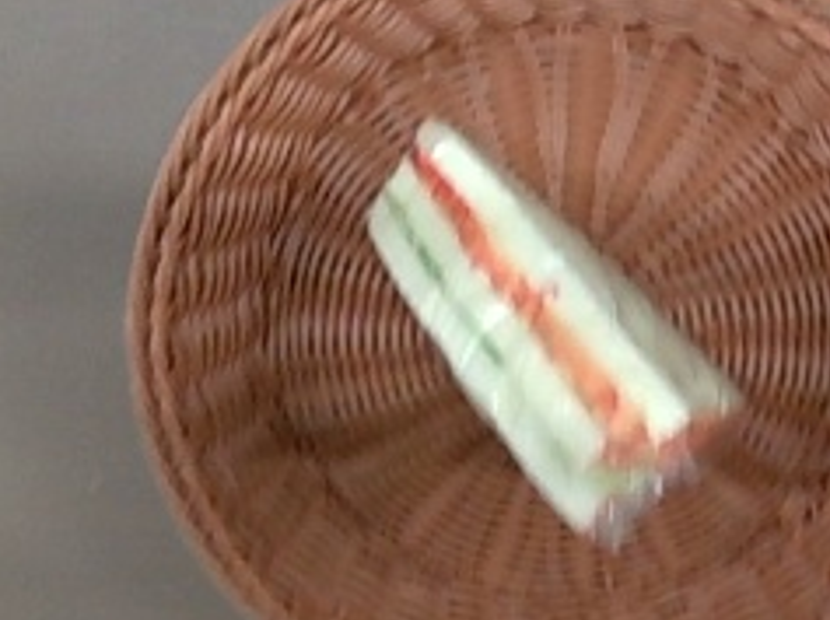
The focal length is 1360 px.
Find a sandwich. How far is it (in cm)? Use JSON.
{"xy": [548, 327], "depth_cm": 40.9}
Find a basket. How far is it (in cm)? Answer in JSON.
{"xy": [274, 502], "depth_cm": 49.6}
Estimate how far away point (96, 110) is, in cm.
49.4
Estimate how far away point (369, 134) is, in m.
0.480
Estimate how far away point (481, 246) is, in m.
0.432
